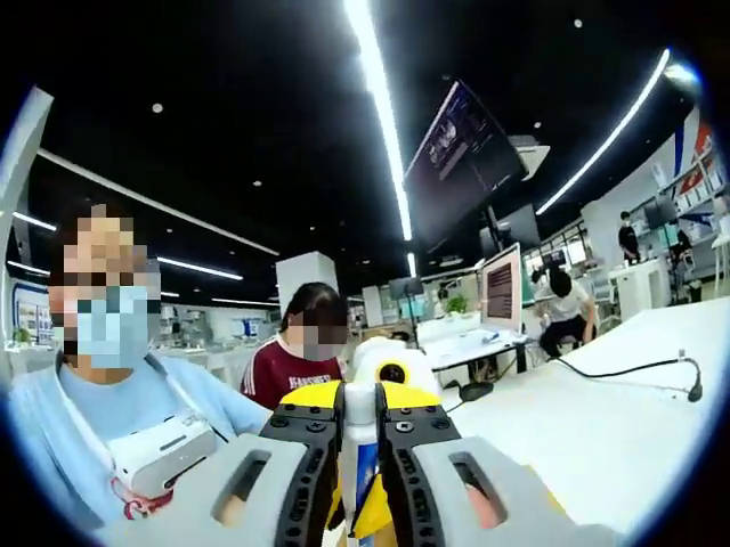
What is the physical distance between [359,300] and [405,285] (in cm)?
191.6

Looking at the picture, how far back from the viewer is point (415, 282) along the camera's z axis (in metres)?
4.376

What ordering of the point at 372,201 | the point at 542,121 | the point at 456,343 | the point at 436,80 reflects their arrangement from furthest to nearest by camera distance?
the point at 372,201, the point at 542,121, the point at 436,80, the point at 456,343

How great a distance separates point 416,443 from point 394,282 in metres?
4.418

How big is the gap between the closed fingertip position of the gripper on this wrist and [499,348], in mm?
515

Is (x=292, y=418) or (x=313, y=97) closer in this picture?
(x=292, y=418)

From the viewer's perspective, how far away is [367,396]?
0.104 m

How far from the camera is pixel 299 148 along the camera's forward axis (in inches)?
91.11

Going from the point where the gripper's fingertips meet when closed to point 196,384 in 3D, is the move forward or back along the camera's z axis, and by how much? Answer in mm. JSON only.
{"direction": "forward", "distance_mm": 156}

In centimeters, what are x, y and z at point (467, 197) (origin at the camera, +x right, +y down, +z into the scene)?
(31.9, -23.0, 66.1)

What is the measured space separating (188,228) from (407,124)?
11.860 ft

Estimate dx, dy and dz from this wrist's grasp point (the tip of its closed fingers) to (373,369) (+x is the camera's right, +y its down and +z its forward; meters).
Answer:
(-0.002, 0.027, 0.066)

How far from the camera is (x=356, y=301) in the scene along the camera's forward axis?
19.804ft

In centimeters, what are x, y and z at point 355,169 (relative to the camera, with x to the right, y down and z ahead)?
(-8.7, -130.6, 283.1)

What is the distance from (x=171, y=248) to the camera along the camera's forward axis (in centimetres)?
359.8

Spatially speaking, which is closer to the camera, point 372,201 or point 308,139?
point 308,139

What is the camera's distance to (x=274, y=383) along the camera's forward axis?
24.96 inches

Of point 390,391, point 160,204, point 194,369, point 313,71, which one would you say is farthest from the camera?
point 160,204

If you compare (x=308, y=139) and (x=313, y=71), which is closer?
(x=313, y=71)

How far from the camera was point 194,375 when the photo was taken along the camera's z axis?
29.4 cm

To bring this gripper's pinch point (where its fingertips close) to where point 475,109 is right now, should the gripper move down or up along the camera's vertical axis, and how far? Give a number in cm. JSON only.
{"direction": "up", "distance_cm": 50.0}

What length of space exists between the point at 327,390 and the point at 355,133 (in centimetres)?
263.2

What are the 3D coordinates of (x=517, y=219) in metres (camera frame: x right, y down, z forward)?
(1.266, -0.441, 1.643)

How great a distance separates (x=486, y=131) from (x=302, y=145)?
2.265m

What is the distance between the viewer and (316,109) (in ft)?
6.065

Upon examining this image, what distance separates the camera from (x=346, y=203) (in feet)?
11.709

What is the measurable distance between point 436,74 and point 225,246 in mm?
4394
